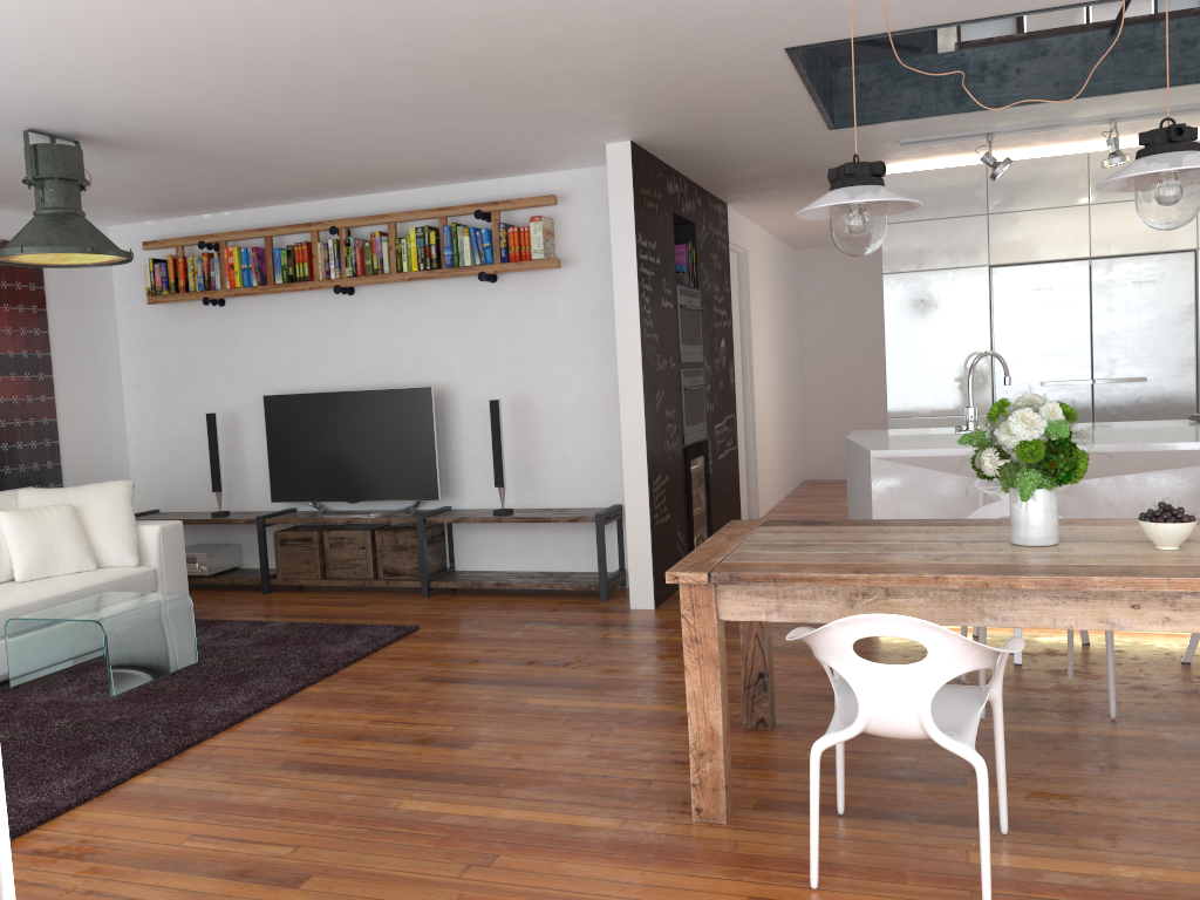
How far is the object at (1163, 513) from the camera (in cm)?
285.6
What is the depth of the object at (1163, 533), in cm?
285.9
